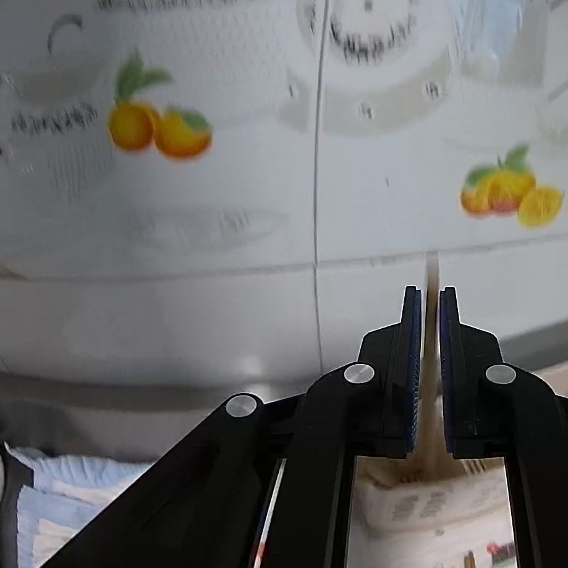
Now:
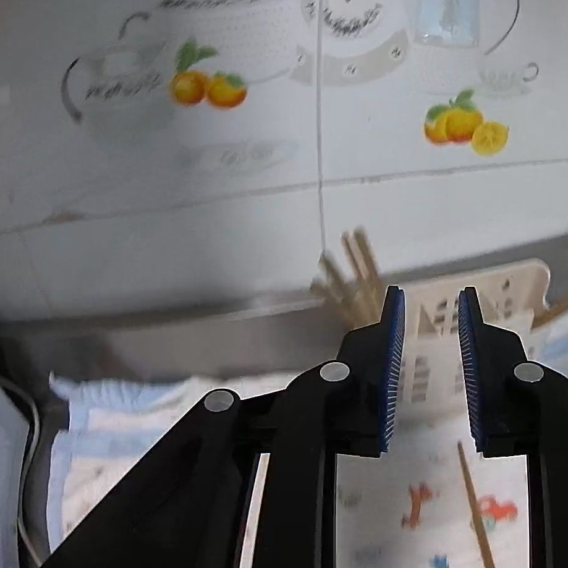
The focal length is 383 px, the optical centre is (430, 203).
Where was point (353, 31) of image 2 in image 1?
[372, 54]
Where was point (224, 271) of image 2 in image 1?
[193, 357]
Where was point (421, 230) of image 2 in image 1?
hidden
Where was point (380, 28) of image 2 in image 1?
[412, 52]
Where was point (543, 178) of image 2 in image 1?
out of view
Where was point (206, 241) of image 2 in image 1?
[168, 323]
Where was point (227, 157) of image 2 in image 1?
[187, 226]
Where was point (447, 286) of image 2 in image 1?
hidden
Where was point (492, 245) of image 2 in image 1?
[524, 327]
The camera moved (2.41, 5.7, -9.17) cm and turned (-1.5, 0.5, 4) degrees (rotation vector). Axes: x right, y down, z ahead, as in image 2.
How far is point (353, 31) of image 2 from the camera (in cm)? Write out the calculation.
In image 1: (372, 54)
Lens distortion: too large to triangulate
Estimated depth ≈ 29.1 cm
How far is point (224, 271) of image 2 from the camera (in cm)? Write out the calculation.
In image 1: (193, 357)
Lens distortion: too large to triangulate
Estimated depth ≈ 32.3 cm
